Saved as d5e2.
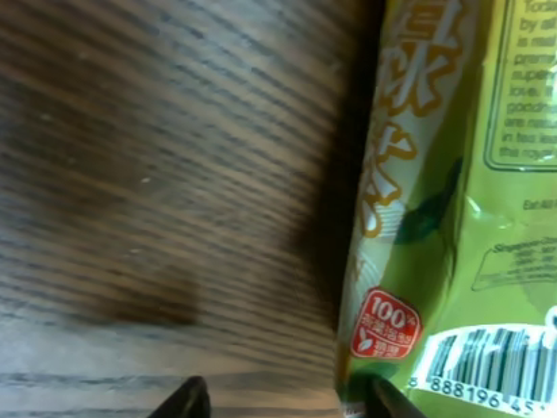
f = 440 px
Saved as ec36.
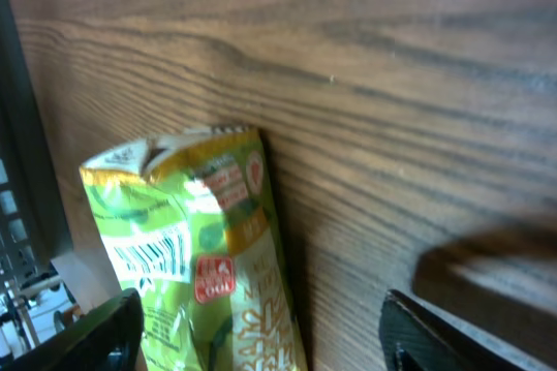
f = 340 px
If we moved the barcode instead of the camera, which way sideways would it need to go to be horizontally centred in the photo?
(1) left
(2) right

2

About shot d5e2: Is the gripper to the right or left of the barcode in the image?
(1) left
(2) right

1

